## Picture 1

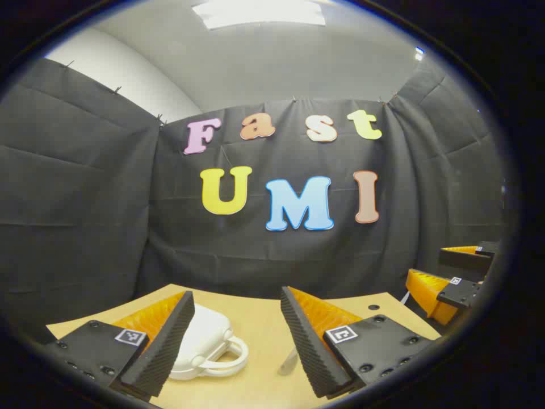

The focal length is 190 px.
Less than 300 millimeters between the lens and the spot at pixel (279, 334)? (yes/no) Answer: no
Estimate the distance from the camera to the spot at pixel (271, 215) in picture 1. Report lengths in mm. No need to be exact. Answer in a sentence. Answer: The distance from the camera to the spot at pixel (271, 215) in picture 1 is 1159 millimeters.
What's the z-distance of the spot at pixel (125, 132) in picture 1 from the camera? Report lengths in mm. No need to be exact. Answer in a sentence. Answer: The spot at pixel (125, 132) in picture 1 is at a depth of 1072 millimeters.
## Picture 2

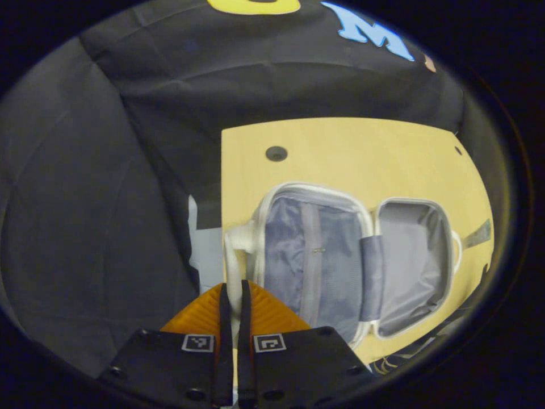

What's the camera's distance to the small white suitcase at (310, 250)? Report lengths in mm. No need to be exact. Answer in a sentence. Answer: The distance between the camera and the small white suitcase at (310, 250) comes out to 197 millimeters.
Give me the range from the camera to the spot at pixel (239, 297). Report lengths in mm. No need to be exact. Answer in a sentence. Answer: Judging by eye, the spot at pixel (239, 297) is 104 millimeters from the camera.
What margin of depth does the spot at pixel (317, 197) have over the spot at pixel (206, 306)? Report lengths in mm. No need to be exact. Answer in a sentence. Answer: The camera's distance to the spot at pixel (317, 197) is greater than its distance to the spot at pixel (206, 306) by 120 millimeters.
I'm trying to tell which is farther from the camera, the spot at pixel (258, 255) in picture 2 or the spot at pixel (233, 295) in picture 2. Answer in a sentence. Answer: Depth comparison of the spot at pixel (258, 255) in picture 2 and the spot at pixel (233, 295) in picture 2: the farther is the spot at pixel (258, 255) in picture 2.
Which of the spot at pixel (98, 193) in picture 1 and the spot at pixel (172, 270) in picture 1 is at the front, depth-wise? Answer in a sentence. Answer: For the spot at pixel (98, 193) in picture 1 versus the spot at pixel (172, 270) in picture 1, closer to the camera is the spot at pixel (98, 193) in picture 1.
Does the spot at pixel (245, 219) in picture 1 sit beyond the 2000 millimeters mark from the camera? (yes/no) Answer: no
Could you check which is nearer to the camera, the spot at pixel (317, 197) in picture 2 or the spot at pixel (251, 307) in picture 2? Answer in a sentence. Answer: Weighing the spot at pixel (317, 197) in picture 2 against the spot at pixel (251, 307) in picture 2 for camera distance, the nearer is the spot at pixel (251, 307) in picture 2.
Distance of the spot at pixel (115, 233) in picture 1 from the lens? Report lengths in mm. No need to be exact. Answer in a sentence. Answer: The spot at pixel (115, 233) in picture 1 lies at roughly 955 millimeters from the camera.
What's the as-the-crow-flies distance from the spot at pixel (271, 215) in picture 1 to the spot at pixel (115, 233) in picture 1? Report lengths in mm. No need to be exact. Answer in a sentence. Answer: The distance from the spot at pixel (271, 215) in picture 1 to the spot at pixel (115, 233) in picture 1 is 1169 millimeters.
